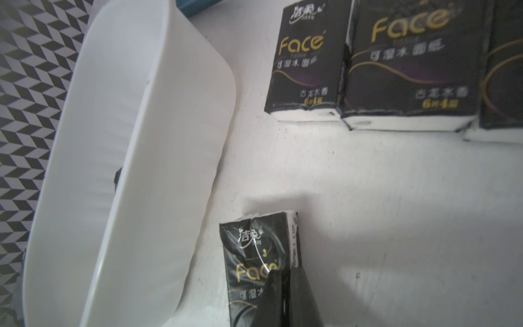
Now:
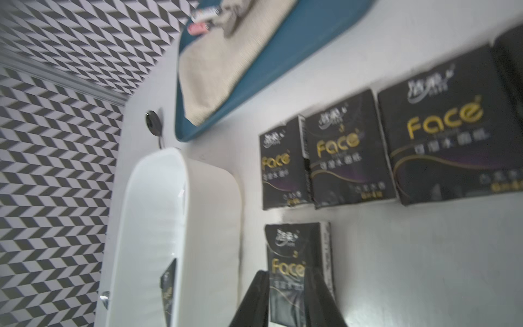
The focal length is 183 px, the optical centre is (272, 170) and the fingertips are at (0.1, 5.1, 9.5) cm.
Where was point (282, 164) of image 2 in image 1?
[309, 49]
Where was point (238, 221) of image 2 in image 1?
[225, 128]
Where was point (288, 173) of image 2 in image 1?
[316, 62]
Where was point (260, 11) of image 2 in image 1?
out of view
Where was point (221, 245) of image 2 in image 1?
[198, 144]
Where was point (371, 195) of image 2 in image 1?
[439, 104]
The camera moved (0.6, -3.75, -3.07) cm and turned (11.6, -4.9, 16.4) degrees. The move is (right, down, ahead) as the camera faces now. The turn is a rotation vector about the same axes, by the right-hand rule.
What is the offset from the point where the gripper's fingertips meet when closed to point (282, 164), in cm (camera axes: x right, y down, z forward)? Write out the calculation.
Match in image 1: (309, 49)
Lens distortion: small
With the camera's turn undone = (309, 49) rotated by (-11.6, 4.9, -16.4) degrees = (293, 88)
Shift in y = 88 − 164 = -76 px
Pixels from centre = 88 − 170 = -82 px
Depth = (focal length × move down − pixels from centre × move ahead) ÷ shift = (183 × (-3.75) − (-82) × (-3.07)) ÷ (-76) = (-686.25 − 251.74) ÷ (-76) = -937.99 ÷ (-76) = 12.3 cm
Right of the camera = (x − centre x) × depth ÷ focal length = (282 − 272) × 12.3 ÷ 183 = 0.7 cm
Down from the camera = (y − centre y) × depth ÷ focal length = (164 − 170) × 12.3 ÷ 183 = -0.4 cm
From the fingertips = (right, down, depth) − fingertips = (0.7, -0.4, 12.3) − (0.1, 5.1, 9.5) = (0.6, -5.5, 2.8) cm
Between the fingers? no
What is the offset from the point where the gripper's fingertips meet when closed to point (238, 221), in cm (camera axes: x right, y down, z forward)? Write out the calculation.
Match in image 1: (225, 128)
Lens distortion: small, but non-square pixels can throw off triangulation
Estimated depth ≈ 17.1 cm
Right of the camera ≈ -3.2 cm
Down from the camera ≈ 4.5 cm
From the fingertips = (right, down, depth) − fingertips = (-3.2, 4.5, 17.1) − (0.1, 5.1, 9.5) = (-3.3, -0.6, 7.6) cm
Between the fingers? no
